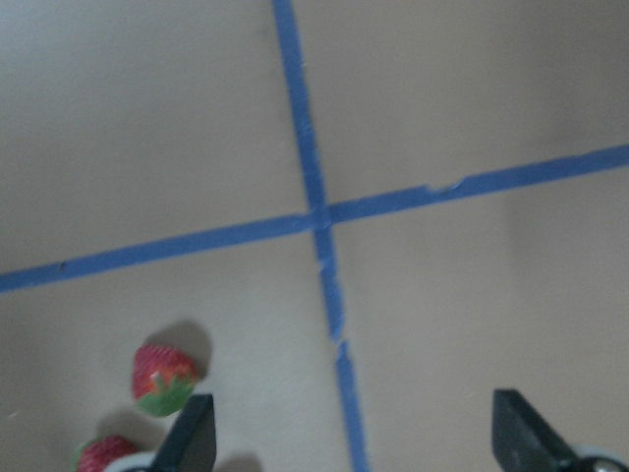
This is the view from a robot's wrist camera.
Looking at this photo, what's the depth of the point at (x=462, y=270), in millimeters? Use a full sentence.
The camera is separated from the point at (x=462, y=270) by 225 millimeters.
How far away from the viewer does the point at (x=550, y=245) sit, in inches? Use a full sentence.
The range from the camera to the point at (x=550, y=245) is 8.7 inches.
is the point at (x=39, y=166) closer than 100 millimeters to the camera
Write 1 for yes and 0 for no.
0
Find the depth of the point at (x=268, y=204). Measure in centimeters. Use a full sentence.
From the viewpoint of this photo, the point at (x=268, y=204) is 22.7 centimeters away.
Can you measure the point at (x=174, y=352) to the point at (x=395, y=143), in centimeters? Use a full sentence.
The segment joining the point at (x=174, y=352) and the point at (x=395, y=143) has a length of 15.3 centimeters.
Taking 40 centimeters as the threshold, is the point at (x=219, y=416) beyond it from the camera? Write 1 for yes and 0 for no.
0
